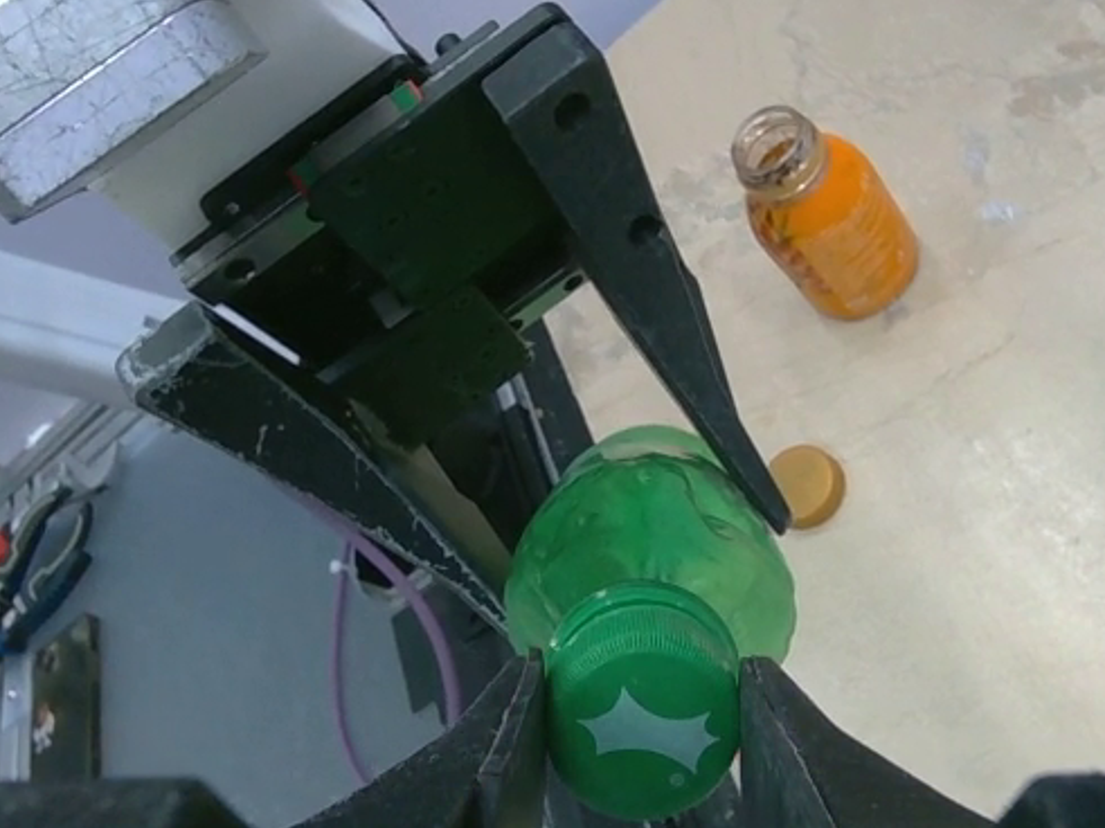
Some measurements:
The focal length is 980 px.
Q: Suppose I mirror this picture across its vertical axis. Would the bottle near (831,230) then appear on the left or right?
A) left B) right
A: A)
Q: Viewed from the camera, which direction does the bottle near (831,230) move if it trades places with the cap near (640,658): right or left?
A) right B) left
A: B)
